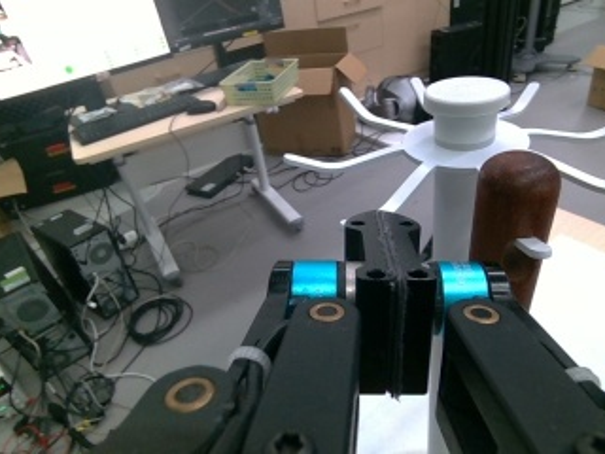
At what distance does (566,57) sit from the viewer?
3.195m

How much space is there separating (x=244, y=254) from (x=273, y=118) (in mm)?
979

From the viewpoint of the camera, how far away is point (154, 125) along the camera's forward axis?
1.439 meters

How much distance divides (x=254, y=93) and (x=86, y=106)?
2.145 ft

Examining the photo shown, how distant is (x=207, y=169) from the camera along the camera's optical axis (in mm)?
2542

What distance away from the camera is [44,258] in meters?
1.876

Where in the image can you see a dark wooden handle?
(513, 216)

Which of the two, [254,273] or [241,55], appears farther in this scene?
[241,55]

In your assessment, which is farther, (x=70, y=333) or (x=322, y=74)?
(x=322, y=74)

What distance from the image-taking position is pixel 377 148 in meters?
2.449

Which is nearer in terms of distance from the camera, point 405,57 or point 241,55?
point 241,55

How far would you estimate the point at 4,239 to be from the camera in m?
1.536

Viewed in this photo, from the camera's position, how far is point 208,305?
5.282 ft

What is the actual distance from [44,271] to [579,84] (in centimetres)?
343.6

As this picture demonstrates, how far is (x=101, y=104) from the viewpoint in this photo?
161.2cm

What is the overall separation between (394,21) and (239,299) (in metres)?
2.401

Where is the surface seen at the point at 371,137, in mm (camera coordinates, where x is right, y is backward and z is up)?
(436, -2547, 563)

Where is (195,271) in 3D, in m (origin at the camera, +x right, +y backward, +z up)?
(-0.448, -1.789, -0.188)
